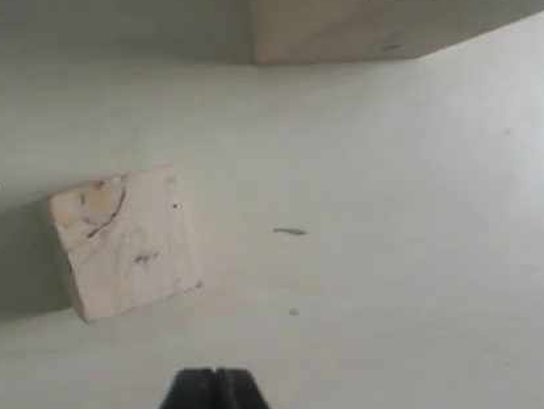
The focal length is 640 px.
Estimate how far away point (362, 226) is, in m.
0.266
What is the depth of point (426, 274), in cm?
27.7
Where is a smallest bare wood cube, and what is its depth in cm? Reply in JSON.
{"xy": [126, 249], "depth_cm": 19.5}
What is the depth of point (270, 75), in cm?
25.1
